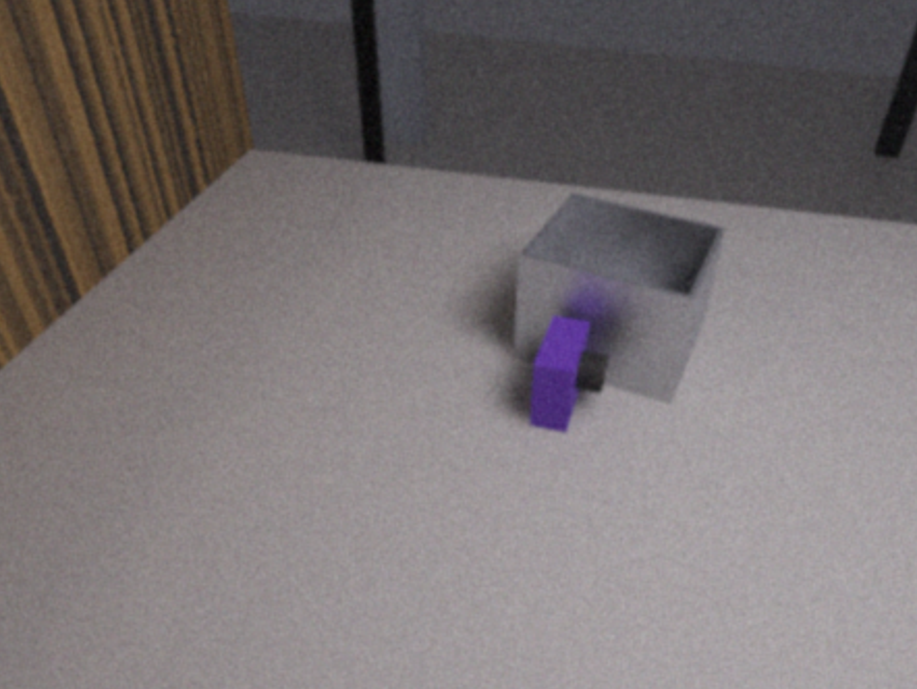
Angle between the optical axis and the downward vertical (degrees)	53
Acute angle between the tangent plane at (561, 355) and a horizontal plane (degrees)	0
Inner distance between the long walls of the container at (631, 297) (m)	0.146
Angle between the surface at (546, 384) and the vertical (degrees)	0
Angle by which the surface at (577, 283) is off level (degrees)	89
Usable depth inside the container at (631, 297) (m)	0.126
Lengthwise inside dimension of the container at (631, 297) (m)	0.168
